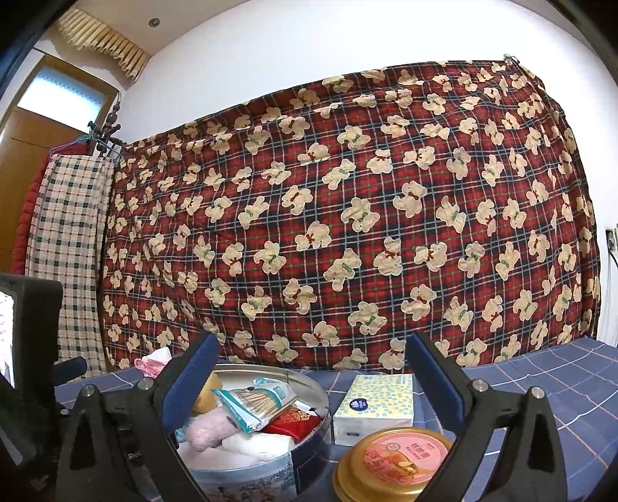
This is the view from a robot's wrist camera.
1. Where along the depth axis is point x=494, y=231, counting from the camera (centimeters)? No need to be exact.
around 40 centimeters
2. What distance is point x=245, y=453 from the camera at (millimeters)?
around 183 millimeters
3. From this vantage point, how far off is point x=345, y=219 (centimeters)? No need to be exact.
around 47 centimeters
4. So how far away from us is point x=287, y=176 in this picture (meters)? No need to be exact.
around 0.53 meters
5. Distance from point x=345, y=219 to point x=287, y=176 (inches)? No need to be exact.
around 7 inches
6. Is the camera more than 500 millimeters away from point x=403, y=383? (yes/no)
no
